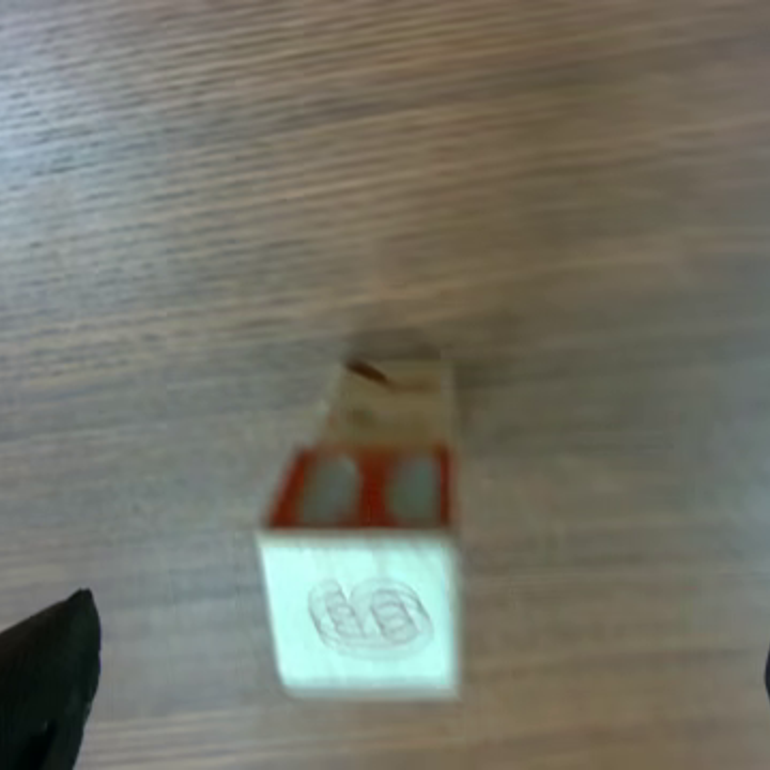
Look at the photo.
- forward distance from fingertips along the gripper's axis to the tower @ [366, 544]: 1 centimetre
